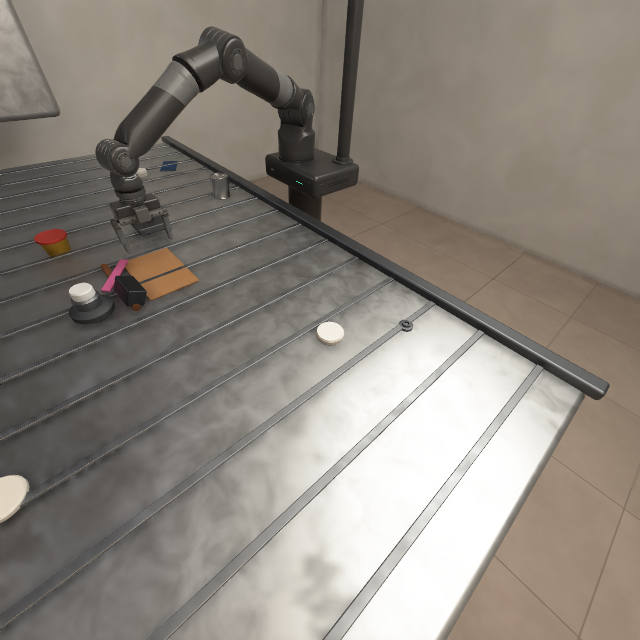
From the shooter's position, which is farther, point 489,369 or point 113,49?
point 113,49

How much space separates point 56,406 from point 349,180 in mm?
1206

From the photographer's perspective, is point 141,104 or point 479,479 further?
point 141,104

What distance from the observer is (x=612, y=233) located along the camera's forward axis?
2026 millimetres

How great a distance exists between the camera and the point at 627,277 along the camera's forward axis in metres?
2.067

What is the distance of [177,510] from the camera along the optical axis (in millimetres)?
489

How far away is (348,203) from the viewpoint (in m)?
2.954

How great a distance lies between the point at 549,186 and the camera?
2.161 m

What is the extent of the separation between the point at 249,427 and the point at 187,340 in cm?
27.0

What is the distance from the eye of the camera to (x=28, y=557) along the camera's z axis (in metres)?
0.441

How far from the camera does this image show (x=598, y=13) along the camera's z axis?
1.673 m

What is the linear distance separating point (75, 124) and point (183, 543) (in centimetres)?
277.8

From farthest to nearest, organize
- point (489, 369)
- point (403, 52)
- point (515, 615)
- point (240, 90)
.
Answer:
1. point (240, 90)
2. point (403, 52)
3. point (515, 615)
4. point (489, 369)

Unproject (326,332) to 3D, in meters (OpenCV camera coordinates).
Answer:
(0.015, 0.030, 0.751)

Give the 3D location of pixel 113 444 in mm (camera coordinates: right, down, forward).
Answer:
(-360, 217, 551)

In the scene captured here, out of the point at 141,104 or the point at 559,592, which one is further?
the point at 559,592

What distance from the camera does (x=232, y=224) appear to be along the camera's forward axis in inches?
44.50

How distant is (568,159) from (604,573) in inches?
86.97

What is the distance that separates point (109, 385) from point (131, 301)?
234 mm

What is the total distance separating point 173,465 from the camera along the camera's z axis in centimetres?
53.7

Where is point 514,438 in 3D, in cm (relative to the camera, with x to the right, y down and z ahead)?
(36.7, 22.4, 59.6)

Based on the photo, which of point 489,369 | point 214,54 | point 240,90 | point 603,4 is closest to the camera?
point 489,369

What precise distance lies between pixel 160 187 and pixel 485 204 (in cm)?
234.8
